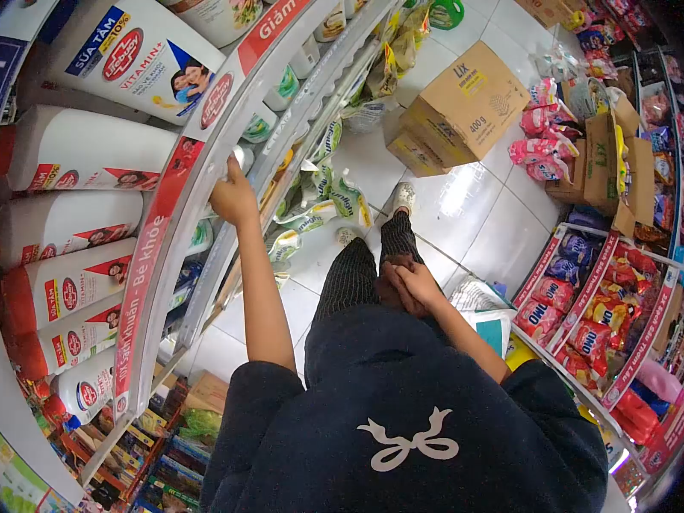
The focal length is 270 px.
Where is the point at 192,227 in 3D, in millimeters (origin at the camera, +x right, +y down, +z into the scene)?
(-202, -40, 316)

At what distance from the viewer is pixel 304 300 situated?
1250 mm

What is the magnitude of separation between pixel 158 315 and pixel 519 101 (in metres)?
1.07

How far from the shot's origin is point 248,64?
22.4 centimetres

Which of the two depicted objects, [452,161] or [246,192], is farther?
[452,161]

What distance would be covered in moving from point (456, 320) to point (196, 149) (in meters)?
0.46

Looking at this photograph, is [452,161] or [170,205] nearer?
[170,205]

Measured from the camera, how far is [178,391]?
122.5 centimetres

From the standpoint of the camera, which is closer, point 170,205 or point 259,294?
point 170,205

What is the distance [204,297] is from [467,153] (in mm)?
827

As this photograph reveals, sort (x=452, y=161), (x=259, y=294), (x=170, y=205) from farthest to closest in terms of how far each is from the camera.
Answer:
(x=452, y=161) > (x=259, y=294) > (x=170, y=205)

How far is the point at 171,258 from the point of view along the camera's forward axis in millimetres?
301

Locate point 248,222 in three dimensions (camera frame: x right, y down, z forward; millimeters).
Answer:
(-125, -47, 341)

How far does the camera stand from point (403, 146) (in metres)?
0.95

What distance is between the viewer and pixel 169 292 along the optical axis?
0.34 m

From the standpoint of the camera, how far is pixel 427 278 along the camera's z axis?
0.47 m

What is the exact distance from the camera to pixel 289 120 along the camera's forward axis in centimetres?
50.9

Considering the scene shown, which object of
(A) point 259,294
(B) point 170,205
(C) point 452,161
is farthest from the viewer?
(C) point 452,161

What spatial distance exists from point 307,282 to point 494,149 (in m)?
1.23

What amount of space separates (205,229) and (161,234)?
11.12 inches

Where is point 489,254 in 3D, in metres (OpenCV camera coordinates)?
(0.800, -0.014, 1.275)

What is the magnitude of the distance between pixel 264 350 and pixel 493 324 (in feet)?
3.75

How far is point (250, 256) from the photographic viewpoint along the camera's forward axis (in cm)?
34.0
